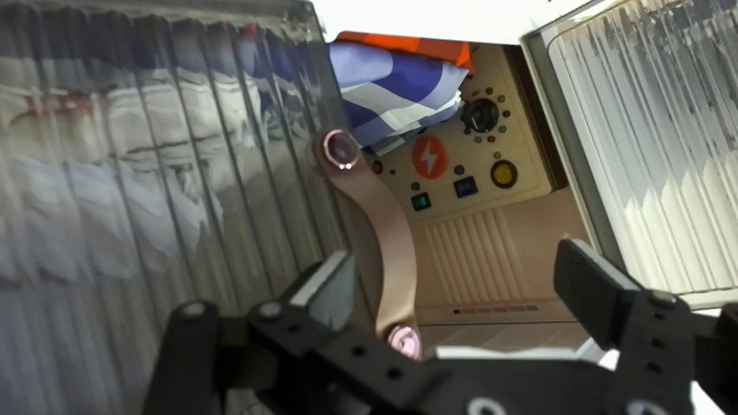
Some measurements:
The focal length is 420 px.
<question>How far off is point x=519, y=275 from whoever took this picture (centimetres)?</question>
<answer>38.6</answer>
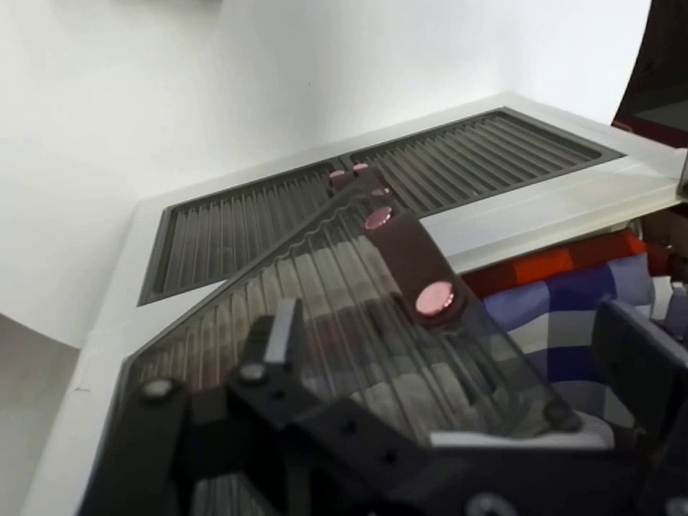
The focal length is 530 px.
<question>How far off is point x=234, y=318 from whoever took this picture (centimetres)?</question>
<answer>35.5</answer>
